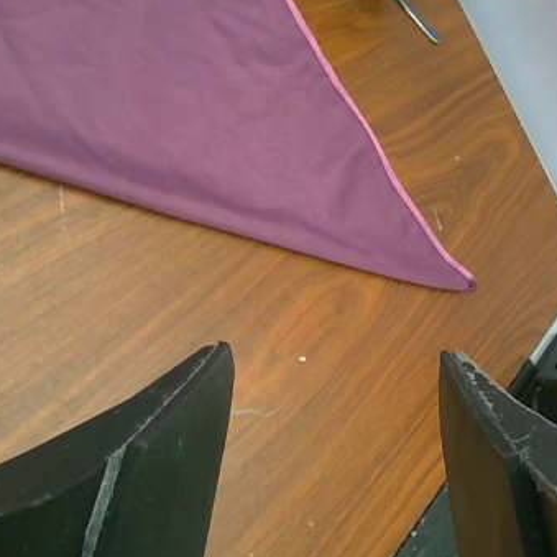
Query: How far in the gripper's pointing direction does the soft plum-purple cloth napkin at (79, 18) lie beyond the fingertips?
Result: Around 304 mm to go.
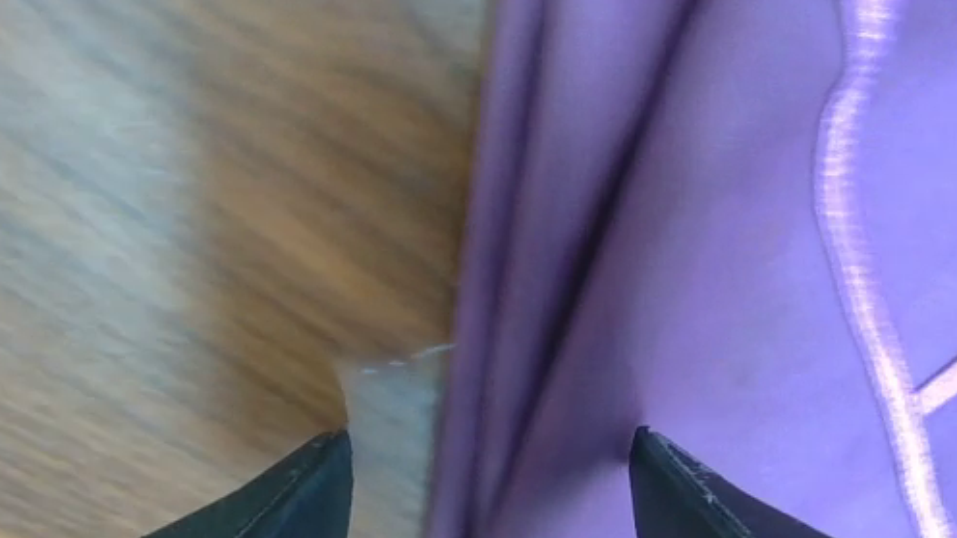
Query: How far in the gripper's pointing direction does the soft plum-purple cloth napkin at (782, 218) lie beyond the fingertips?
Result: Around 33 mm to go.
